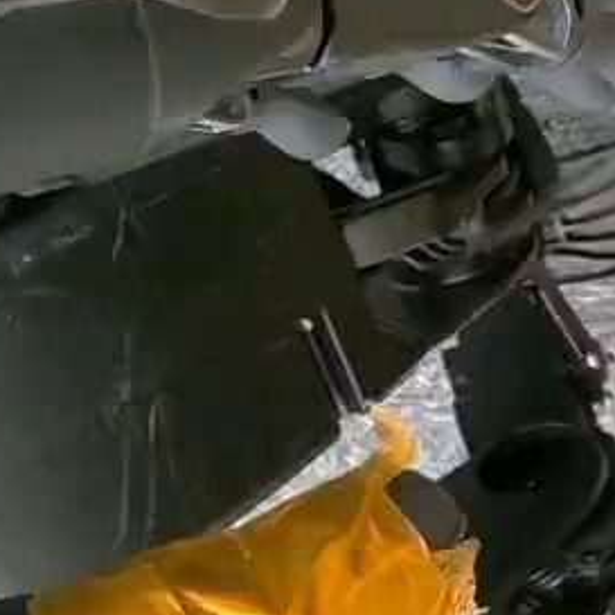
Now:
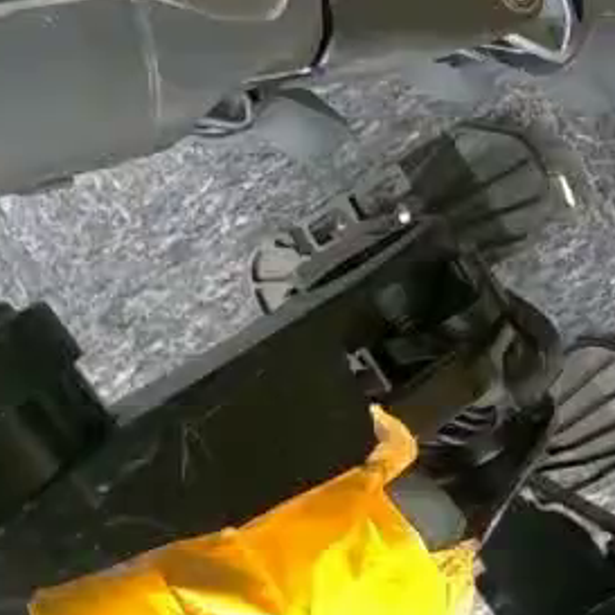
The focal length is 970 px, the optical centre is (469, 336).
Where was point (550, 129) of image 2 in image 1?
out of view
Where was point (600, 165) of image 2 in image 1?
out of view
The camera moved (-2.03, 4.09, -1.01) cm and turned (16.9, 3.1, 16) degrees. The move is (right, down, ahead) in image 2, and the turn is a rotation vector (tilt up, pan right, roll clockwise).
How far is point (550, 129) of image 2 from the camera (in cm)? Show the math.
In image 1: out of view, so can't triangulate
Depth by eye ≈ 71.4 cm
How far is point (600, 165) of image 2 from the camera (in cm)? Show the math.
In image 1: out of view, so can't triangulate
Depth by eye ≈ 71.9 cm
